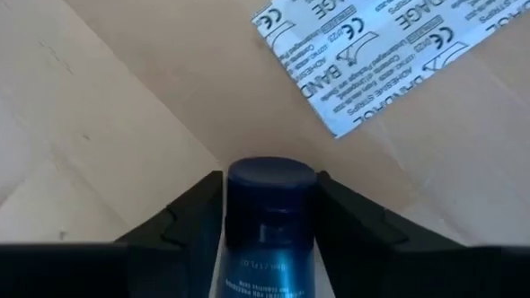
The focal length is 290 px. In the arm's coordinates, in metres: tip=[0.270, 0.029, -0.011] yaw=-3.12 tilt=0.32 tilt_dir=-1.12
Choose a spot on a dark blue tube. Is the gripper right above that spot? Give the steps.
Dark blue tube: at (269, 212)
Going straight down, the gripper lands at: (269, 184)
Gap right in the image ≈ 0.002 m
Gap up in the image ≈ -0.002 m
Image right, in the arm's axes = (cos(yaw), sin(yaw)) = (cos(-3.12), sin(-3.12)) = (-1.000, -0.022)
Image up, in the arm's axes = (-sin(yaw), cos(yaw)) = (0.022, -1.000)
Move = gap right × image right + gap up × image up = 0.002 × (-1.000, -0.022) + (-0.002) × (0.022, -1.000) = (-0.002, 0.002) m
Goal = tip + move = (0.270, 0.029) + (-0.002, 0.002) = (0.268, 0.031) m
Length of the move = √((-0.002)² + 0.002²) = 0.003 m
Lined up (within 0.02 m)? 0.003 < 0.02, so yes
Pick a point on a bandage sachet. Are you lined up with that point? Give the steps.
Bandage sachet: at (386, 41)
Going straight down, the gripper lands at: (269, 184)
Gap right in the image ≈ 0.041 m
Gap up in the image ≈ 0.053 m
Image right, in the arm's axes = (cos(yaw), sin(yaw)) = (cos(-3.12), sin(-3.12)) = (-1.000, -0.022)
Image up, in the arm's axes = (-sin(yaw), cos(yaw)) = (0.022, -1.000)
Move = gap right × image right + gap up × image up = 0.041 × (-1.000, -0.022) + 0.053 × (0.022, -1.000) = (-0.040, -0.054) m
Goal = tip + move = (0.270, 0.029) + (-0.040, -0.054) = (0.230, -0.025) m
Length of the move = √((-0.040)² + (-0.054)²) = 0.067 m
Lined up (within 0.02 m)? 0.067 ≥ 0.02, so no
